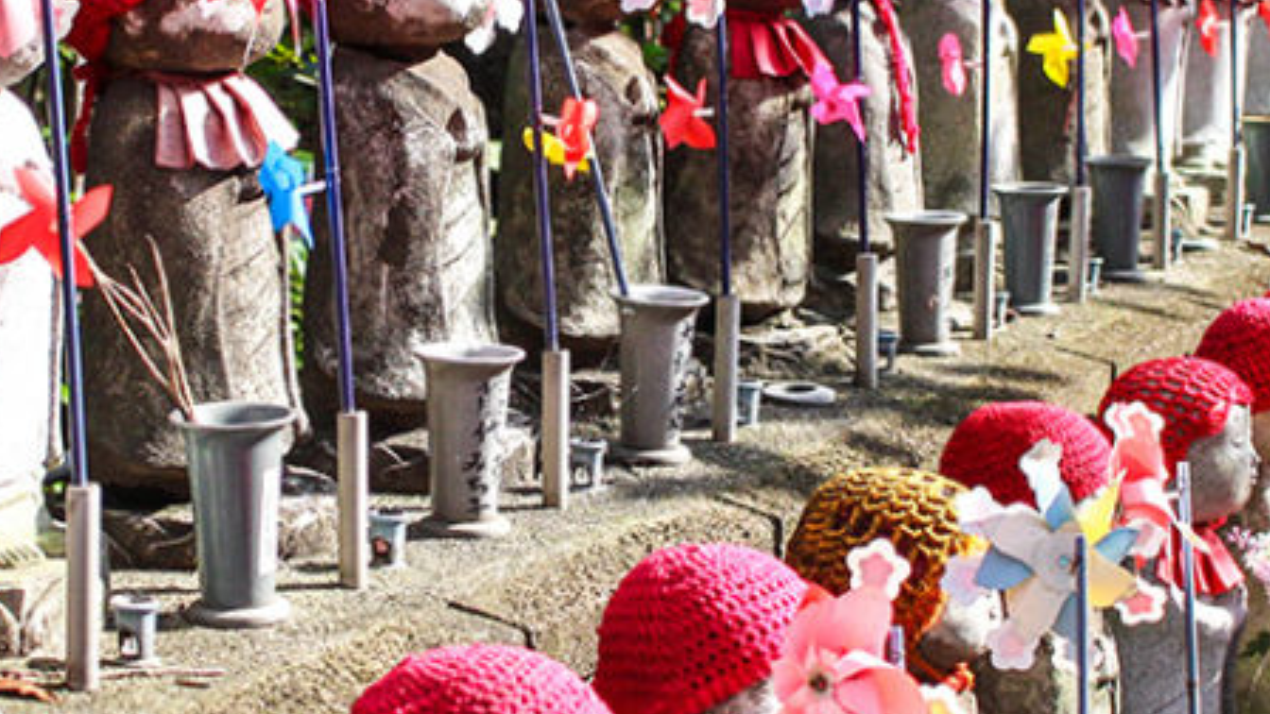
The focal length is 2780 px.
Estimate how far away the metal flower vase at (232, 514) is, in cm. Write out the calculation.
Opposite edges: (239, 402), (239, 627)
Real size ≈ 27.3 cm
Apparent size = 627 − 402 = 225 px
Depth = focal length × real size ÷ apparent size = 2780 × 27.3 ÷ 225 = 337.3 cm
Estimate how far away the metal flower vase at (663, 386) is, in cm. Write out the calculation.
Opposite edges: (662, 284), (652, 464)
Real size ≈ 27.9 cm
Apparent size = √((662 − 652)² + (464 − 284)²) = 180 px
Depth = focal length × real size ÷ apparent size = 2780 × 27.9 ÷ 180 = 430.9 cm
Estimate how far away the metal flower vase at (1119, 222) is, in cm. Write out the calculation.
Opposite edges: (1119, 154), (1119, 276)
Real size ≈ 26.8 cm
Apparent size = 276 − 154 = 122 px
Depth = focal length × real size ÷ apparent size = 2780 × 26.8 ÷ 122 = 610.7 cm
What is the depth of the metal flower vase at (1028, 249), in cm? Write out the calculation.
Opposite edges: (1032, 181), (1032, 315)
Real size ≈ 27.0 cm
Apparent size = 315 − 181 = 134 px
Depth = focal length × real size ÷ apparent size = 2780 × 27.0 ÷ 134 = 560.1 cm
